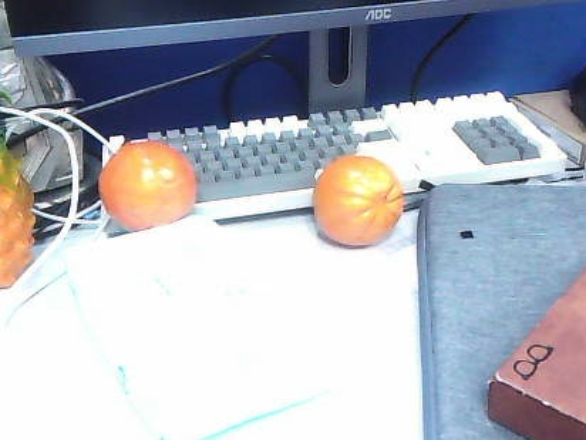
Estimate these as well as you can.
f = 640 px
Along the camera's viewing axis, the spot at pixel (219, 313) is 0.408 m out.
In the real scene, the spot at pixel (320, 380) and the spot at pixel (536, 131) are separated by 0.401 m, point to point.
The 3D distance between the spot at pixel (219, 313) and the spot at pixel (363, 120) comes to 0.343 m.
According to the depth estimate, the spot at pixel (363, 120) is 0.683 m from the camera.
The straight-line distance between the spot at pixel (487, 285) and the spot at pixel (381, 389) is 0.110 m.
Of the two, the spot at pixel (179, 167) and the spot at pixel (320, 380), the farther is the spot at pixel (179, 167).
